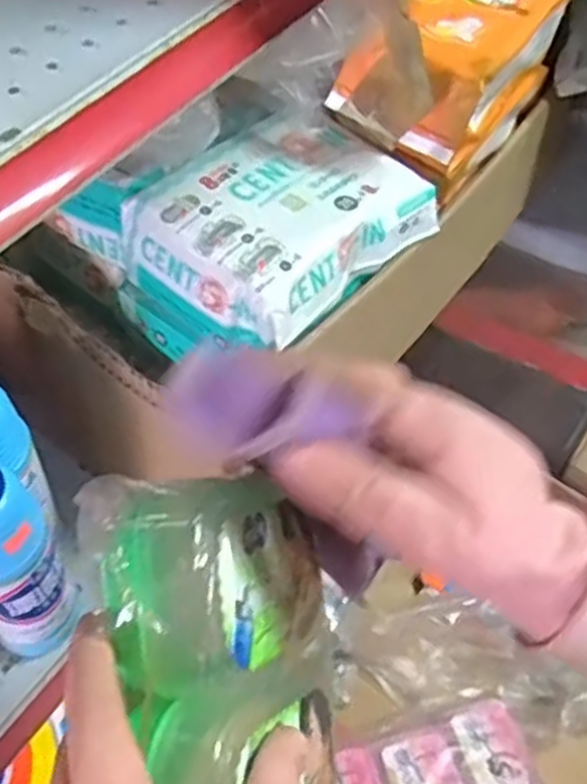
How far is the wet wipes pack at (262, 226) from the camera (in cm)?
55.7
